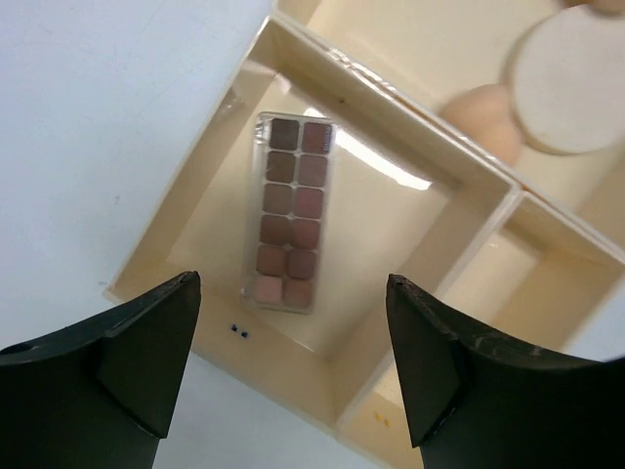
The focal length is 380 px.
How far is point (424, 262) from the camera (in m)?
0.236
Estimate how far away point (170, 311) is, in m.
0.119
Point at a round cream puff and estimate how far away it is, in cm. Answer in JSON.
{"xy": [571, 82], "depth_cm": 23.1}
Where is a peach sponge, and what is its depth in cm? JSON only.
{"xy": [483, 117], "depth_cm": 21.3}
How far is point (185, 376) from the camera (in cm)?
29.0
